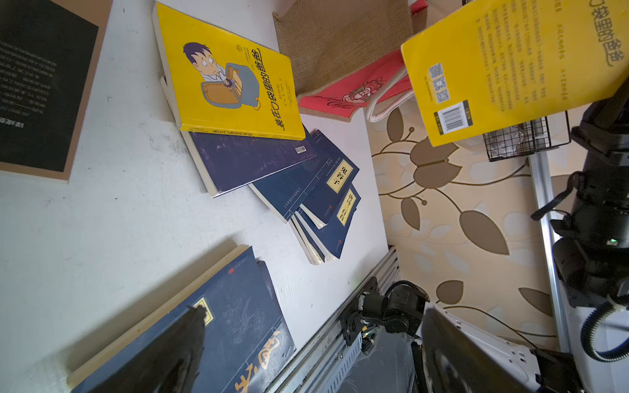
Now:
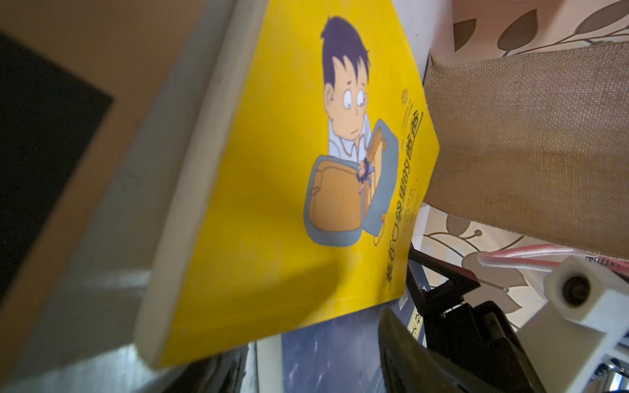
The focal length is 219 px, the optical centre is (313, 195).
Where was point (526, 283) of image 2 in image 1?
[457, 147]
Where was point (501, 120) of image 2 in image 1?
[319, 27]
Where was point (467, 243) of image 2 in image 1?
[408, 141]
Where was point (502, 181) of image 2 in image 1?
[332, 58]
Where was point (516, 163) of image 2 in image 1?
[335, 45]
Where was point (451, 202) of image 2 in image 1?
[314, 87]
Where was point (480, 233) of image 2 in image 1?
[413, 129]
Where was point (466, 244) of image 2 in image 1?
[407, 143]
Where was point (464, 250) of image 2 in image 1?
[408, 148]
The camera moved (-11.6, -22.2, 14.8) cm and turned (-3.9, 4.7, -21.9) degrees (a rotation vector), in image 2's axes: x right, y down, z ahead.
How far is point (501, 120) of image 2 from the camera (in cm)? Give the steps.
In image 1: (319, 27)
Lens distortion: small, but non-square pixels can throw off triangulation
Depth by eye ≈ 24.6 cm
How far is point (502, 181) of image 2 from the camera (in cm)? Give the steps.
In image 1: (332, 58)
Lens distortion: small, but non-square pixels can throw off triangulation
Depth by eye ≈ 24.2 cm
